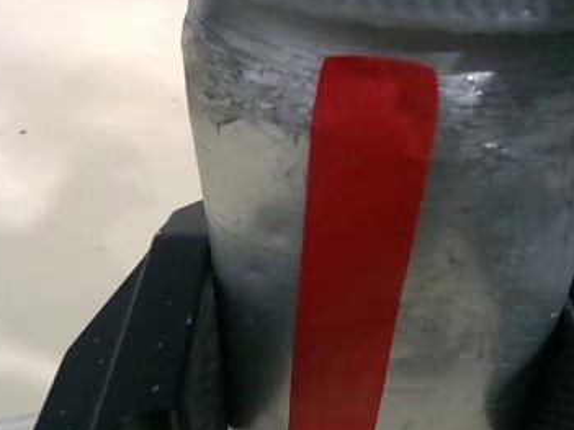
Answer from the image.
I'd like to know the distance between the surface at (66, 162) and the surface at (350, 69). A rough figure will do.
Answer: 35 centimetres.
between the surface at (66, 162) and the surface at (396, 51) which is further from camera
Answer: The surface at (66, 162).
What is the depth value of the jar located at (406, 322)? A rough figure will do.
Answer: 6 centimetres.
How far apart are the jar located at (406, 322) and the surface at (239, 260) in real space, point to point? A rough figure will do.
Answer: 2 centimetres.
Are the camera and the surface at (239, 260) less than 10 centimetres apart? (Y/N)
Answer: Y.
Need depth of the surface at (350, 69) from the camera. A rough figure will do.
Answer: 5 centimetres.
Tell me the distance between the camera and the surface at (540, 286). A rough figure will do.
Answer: 6 centimetres.
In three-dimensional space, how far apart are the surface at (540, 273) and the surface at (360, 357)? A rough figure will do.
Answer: 2 centimetres.
